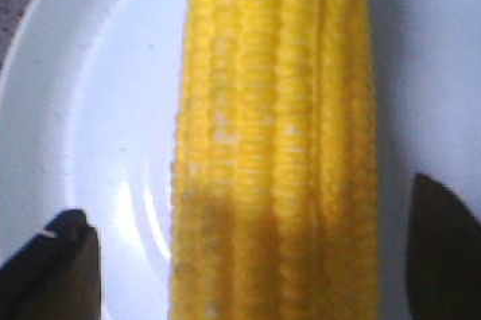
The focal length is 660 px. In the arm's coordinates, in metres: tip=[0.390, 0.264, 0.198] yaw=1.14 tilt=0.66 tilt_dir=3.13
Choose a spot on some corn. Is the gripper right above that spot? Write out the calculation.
Corn: pixel (272, 276)
Where the gripper would land: (286, 250)
Error right in the picture ≈ -0.003 m
Error up in the picture ≈ -0.005 m
Picture right, in the arm's axes = (cos(yaw), sin(yaw)) = (cos(1.14), sin(1.14)) = (0.418, 0.909)
Picture up, in the arm's axes = (-sin(yaw), cos(yaw)) = (-0.909, 0.418)
Move = error right · picture right + error up · picture up = -0.003 · (0.418, 0.909) + (-0.005) · (-0.909, 0.418) = (0.003, -0.005) m
Target = tip + move = (0.390, 0.264) + (0.003, -0.005) = (0.393, 0.259) m
Distance to move = √(0.003² + (-0.005)²) = 0.006 m
Lined up (within 0.02 m)? 0.006 < 0.02, so yes
